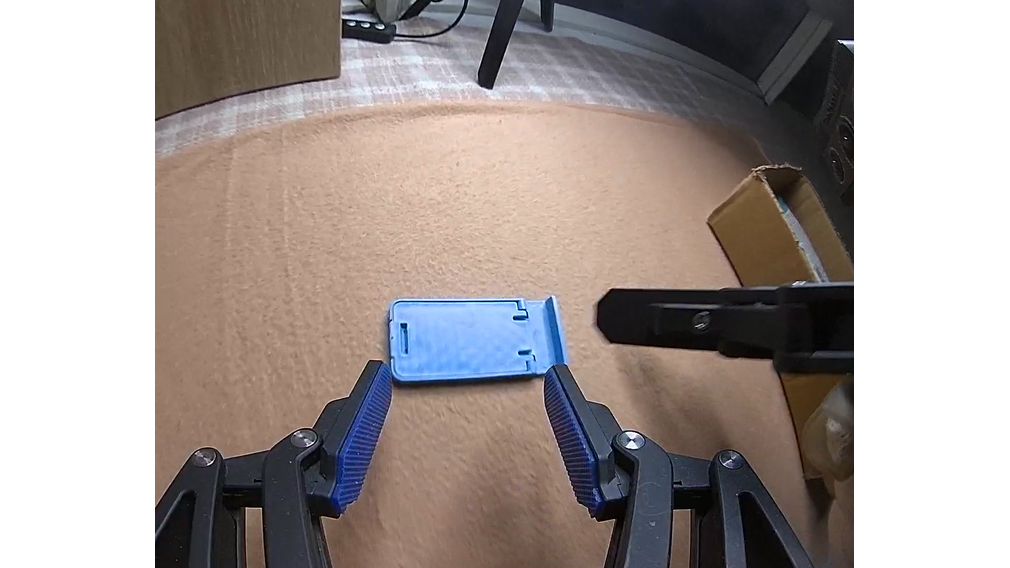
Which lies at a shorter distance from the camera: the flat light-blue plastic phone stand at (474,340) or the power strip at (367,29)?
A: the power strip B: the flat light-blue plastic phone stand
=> B
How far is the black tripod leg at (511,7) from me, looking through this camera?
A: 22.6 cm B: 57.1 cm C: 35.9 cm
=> A
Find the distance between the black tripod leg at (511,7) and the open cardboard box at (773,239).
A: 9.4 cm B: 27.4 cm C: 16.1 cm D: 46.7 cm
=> B
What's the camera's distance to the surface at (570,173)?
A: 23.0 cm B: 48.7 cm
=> A
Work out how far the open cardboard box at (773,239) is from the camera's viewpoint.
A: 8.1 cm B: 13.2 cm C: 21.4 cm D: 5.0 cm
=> C
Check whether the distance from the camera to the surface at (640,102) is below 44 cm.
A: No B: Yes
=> B
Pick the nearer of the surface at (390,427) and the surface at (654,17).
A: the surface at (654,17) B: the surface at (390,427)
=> B
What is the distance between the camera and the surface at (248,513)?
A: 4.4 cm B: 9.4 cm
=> B
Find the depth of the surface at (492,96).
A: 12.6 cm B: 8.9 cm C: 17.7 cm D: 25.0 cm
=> D
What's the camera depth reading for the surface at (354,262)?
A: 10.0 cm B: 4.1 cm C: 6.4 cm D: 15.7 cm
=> D
